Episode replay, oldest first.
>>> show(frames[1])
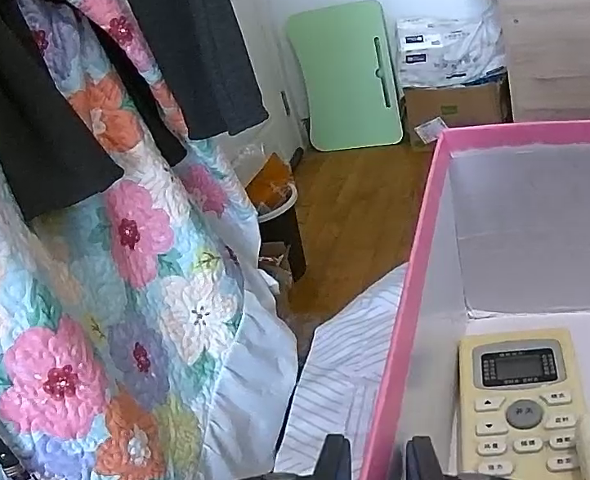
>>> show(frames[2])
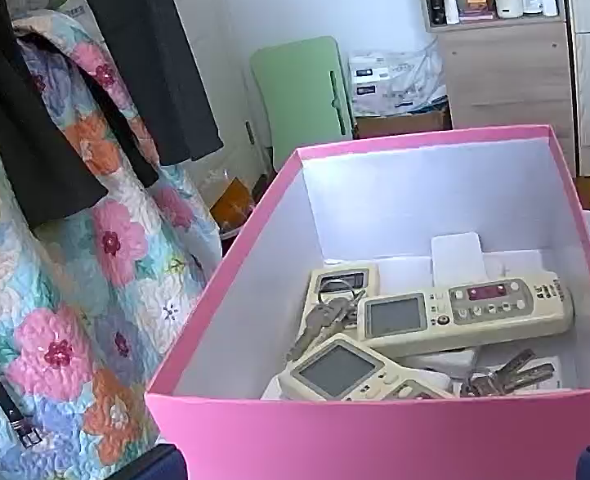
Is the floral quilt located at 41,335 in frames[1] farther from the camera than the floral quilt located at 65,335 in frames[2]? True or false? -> false
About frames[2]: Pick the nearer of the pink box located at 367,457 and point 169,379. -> the pink box located at 367,457
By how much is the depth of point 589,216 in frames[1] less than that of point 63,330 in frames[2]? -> 63.0 cm
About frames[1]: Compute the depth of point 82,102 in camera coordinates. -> 88.4 cm
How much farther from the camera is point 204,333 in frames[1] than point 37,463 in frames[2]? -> 17.6 cm
